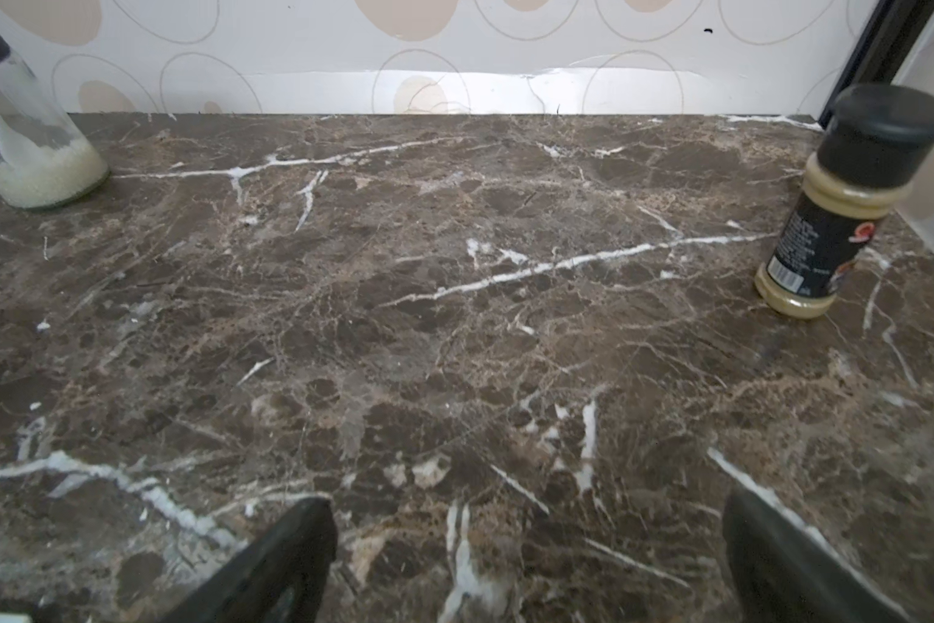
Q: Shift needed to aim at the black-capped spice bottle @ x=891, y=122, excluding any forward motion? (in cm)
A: right by 14.0 centimetres, then up by 6.9 centimetres
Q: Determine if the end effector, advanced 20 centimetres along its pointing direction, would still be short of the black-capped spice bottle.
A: no
